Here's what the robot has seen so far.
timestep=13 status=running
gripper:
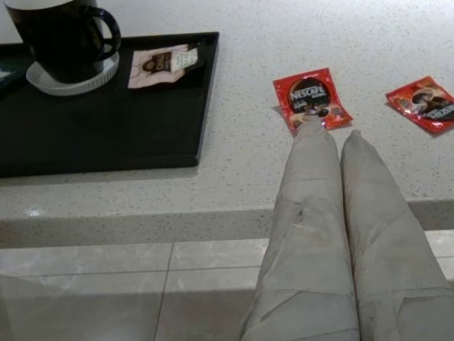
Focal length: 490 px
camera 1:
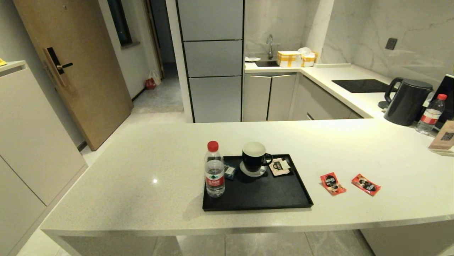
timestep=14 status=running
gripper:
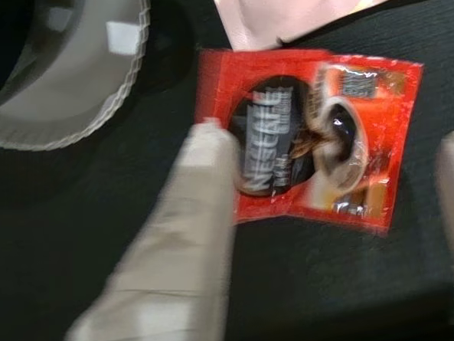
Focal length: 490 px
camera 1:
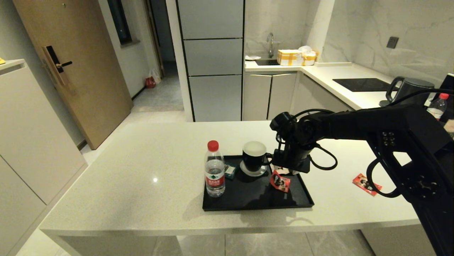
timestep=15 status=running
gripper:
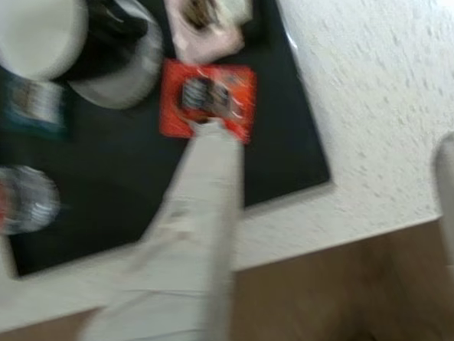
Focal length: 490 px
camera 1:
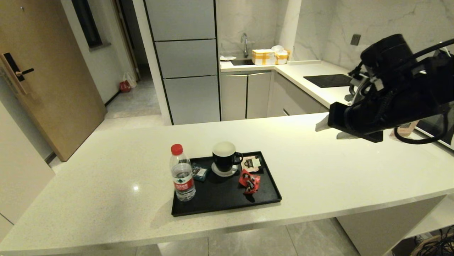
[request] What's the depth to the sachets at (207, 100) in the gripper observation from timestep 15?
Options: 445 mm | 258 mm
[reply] 445 mm
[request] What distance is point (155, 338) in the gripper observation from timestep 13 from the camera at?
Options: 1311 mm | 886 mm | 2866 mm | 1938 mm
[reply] 1311 mm
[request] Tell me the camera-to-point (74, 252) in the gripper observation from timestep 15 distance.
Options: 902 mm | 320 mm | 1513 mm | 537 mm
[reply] 537 mm
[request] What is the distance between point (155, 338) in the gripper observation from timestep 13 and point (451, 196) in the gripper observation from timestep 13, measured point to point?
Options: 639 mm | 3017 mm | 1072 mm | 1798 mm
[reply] 1072 mm
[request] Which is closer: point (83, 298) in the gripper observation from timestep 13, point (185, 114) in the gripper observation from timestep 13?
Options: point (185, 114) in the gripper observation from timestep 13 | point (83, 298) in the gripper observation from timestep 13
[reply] point (185, 114) in the gripper observation from timestep 13
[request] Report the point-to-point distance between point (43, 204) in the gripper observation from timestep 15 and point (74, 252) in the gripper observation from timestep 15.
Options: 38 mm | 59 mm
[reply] 59 mm
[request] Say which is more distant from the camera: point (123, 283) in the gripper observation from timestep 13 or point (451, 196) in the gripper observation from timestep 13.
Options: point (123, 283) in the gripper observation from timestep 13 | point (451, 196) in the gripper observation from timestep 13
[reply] point (123, 283) in the gripper observation from timestep 13
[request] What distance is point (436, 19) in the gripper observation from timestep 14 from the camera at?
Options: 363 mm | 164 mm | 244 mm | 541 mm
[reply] 164 mm
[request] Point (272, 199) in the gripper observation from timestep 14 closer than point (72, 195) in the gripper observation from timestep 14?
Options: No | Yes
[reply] Yes
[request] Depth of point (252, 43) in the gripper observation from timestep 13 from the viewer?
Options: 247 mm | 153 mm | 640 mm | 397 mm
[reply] 640 mm
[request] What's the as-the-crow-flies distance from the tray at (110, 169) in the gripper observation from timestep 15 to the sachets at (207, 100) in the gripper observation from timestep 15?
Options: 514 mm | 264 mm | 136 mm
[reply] 136 mm
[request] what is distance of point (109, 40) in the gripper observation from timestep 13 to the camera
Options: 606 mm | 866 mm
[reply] 606 mm
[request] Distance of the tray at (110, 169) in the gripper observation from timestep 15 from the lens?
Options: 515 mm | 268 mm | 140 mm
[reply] 515 mm
